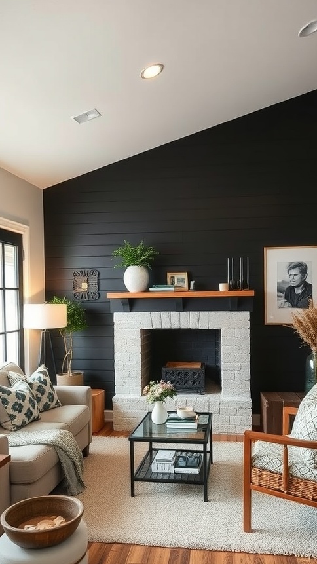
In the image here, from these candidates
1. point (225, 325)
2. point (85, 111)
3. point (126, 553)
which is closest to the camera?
point (126, 553)

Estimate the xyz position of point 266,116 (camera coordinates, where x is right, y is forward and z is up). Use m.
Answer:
(1.20, 4.66, 1.83)

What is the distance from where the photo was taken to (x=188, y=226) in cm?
477

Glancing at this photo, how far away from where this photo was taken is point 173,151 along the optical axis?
4.83 metres

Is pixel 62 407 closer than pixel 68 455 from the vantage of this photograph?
No

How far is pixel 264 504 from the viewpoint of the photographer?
2.87m

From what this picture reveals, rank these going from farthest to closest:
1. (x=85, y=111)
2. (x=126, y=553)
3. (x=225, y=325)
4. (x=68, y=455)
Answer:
(x=225, y=325) > (x=85, y=111) > (x=68, y=455) > (x=126, y=553)

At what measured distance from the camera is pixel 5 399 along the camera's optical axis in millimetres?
3070

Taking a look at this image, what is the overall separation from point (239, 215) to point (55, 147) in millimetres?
2049

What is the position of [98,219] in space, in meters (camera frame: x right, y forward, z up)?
(-0.70, 4.97, 0.73)

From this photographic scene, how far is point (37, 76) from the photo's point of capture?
3.00 meters

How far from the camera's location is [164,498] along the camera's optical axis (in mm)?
2968

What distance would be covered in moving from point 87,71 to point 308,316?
9.31 feet

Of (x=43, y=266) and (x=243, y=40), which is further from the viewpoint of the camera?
(x=43, y=266)

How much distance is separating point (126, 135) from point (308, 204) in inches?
81.7

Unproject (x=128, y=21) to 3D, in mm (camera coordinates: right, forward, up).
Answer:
(-185, 2664, 1629)

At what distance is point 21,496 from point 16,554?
0.56 metres

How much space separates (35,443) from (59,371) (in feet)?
7.27

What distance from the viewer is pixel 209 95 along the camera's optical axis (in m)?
4.03

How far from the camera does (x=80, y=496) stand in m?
3.00

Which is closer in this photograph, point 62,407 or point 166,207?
point 62,407

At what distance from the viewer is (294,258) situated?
4558mm

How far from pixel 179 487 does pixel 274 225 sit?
9.31 ft
